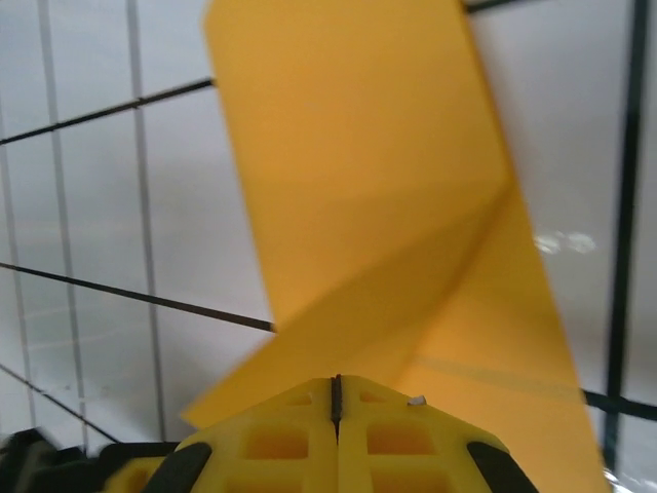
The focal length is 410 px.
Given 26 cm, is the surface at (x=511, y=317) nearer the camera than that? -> yes
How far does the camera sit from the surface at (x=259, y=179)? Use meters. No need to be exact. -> 0.16 m
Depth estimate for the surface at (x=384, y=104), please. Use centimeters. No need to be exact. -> 12 cm
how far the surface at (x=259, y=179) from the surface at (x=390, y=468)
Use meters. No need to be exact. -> 0.12 m
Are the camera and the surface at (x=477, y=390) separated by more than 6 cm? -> yes
